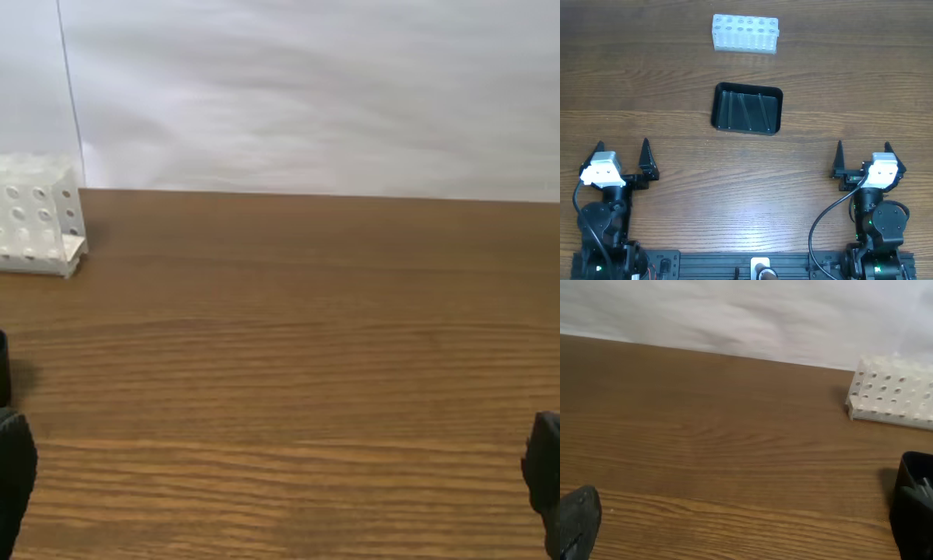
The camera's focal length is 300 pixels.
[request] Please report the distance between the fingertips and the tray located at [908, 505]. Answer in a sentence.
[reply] The distance separating the tray located at [908, 505] from the fingertips is 4.9 cm.
